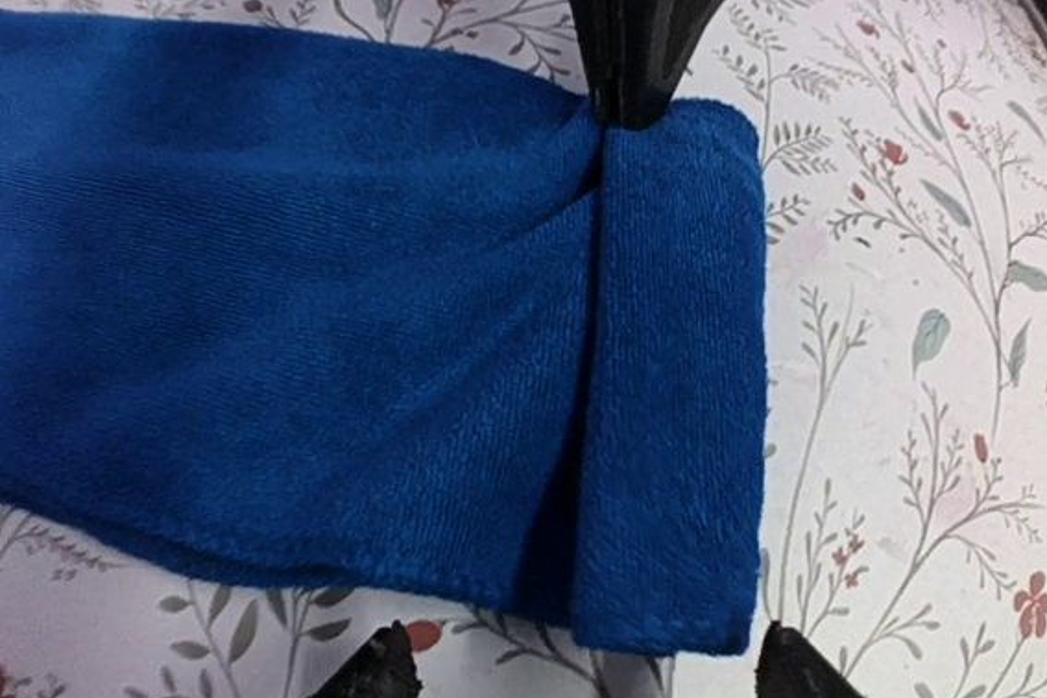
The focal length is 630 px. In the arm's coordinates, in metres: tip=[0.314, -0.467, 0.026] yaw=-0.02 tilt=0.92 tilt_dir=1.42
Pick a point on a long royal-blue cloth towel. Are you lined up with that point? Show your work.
Long royal-blue cloth towel: pixel (359, 314)
Where the gripper would land if it went straight down: (587, 660)
Error right in the picture ≈ -0.045 m
Error up in the picture ≈ 0.062 m
Picture right, in the arm's axes = (cos(yaw), sin(yaw)) = (cos(-0.02), sin(-0.02)) = (1.000, -0.020)
Picture up, in the arm's axes = (-sin(yaw), cos(yaw)) = (0.020, 1.000)
Move = error right × picture right + error up × picture up = -0.045 × (1.000, -0.020) + 0.062 × (0.020, 1.000) = (-0.044, 0.063) m
Goal = tip + move = (0.314, -0.467) + (-0.044, 0.063) = (0.270, -0.404) m
Distance to move = √((-0.044)² + 0.063²) = 0.077 m
Lined up (within 0.02 m)? 0.077 ≥ 0.02, so no
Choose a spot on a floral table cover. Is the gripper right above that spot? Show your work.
Floral table cover: pixel (974, 517)
Where the gripper would land if it went straight down: (587, 660)
Error right in the picture ≈ 0.107 m
Error up in the picture ≈ 0.025 m
Picture right, in the arm's axes = (cos(yaw), sin(yaw)) = (cos(-0.02), sin(-0.02)) = (1.000, -0.020)
Picture up, in the arm's axes = (-sin(yaw), cos(yaw)) = (0.020, 1.000)
Move = error right × picture right + error up × picture up = 0.107 × (1.000, -0.020) + 0.025 × (0.020, 1.000) = (0.107, 0.023) m
Goal = tip + move = (0.314, -0.467) + (0.107, 0.023) = (0.421, -0.444) m
Distance to move = √(0.107² + 0.023²) = 0.109 m
Lined up (within 0.02 m)? 0.109 ≥ 0.02, so no
